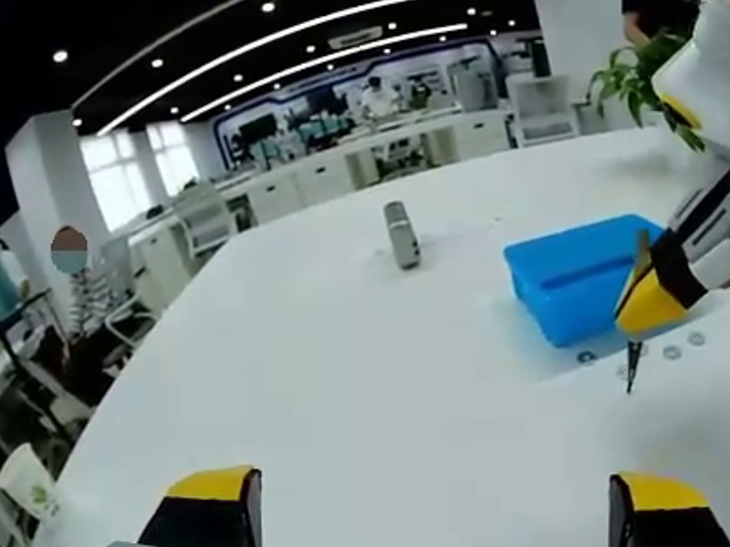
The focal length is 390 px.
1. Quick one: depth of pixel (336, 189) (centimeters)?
Close to 274.3 cm.
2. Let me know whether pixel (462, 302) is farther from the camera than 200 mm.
yes
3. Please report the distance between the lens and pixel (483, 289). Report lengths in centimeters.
41.5 cm, roughly.
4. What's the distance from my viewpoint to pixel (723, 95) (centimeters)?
About 9.7 cm from the camera.
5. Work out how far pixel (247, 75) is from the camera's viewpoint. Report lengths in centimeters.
It's about 524.0 cm away.
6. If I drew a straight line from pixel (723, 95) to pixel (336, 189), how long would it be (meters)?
2.720 m or so.
